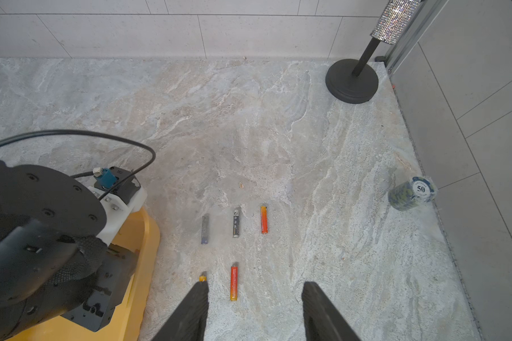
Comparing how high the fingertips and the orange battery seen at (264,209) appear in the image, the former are lower.
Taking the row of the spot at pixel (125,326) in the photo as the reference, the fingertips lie above it.
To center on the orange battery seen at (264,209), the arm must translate right.
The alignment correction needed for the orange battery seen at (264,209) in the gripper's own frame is 1.3 centimetres right and 9.9 centimetres down.
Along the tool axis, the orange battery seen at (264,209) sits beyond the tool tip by 20.9 centimetres.
